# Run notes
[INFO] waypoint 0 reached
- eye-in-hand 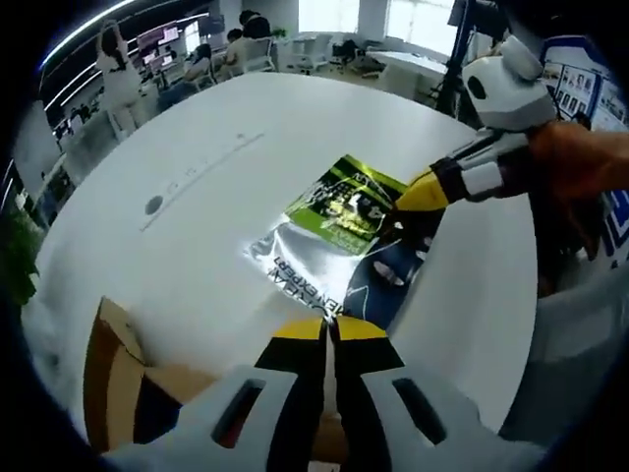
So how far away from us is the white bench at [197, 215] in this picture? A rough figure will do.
25 cm
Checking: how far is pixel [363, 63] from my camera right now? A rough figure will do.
328 cm
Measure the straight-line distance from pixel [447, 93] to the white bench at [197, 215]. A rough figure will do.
97 cm
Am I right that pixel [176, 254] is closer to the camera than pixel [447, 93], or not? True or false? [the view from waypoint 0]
true
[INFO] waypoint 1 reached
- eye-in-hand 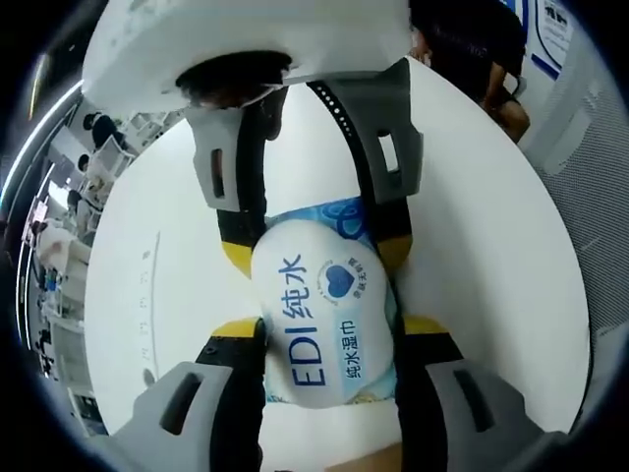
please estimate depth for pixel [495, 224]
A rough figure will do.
15 cm
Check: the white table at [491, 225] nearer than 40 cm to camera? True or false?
true
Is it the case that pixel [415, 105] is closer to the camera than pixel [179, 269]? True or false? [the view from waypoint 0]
false
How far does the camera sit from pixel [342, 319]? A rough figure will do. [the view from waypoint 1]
9 cm
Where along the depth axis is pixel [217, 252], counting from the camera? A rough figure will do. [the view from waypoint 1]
22 cm
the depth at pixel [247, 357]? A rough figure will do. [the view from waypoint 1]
7 cm
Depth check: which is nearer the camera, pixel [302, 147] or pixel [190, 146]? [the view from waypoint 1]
pixel [302, 147]
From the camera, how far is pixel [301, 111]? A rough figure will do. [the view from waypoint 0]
43 cm
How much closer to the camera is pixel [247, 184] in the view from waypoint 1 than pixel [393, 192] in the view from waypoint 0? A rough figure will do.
9 cm
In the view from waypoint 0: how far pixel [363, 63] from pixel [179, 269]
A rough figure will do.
474 cm
